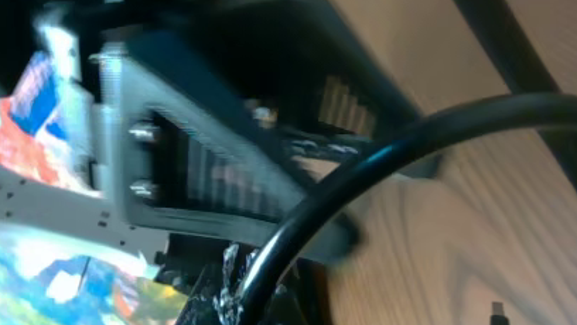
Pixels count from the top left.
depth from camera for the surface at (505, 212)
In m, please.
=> About 0.310 m.
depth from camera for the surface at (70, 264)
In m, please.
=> About 1.301 m.
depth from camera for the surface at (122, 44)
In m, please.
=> About 0.115 m.
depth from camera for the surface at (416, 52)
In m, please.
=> About 0.460 m.
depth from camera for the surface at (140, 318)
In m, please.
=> About 1.429 m.
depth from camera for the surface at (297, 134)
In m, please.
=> About 0.187 m.
